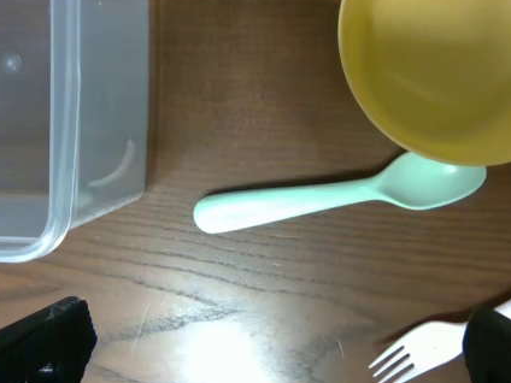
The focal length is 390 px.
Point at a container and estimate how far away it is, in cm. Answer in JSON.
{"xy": [19, 48], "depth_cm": 23.4}
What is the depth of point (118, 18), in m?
0.227
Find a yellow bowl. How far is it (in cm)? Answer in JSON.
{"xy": [481, 54], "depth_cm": 20.8}
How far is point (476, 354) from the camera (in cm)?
8.9
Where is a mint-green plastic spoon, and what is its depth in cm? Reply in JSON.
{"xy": [418, 184], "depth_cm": 21.1}
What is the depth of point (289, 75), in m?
0.220
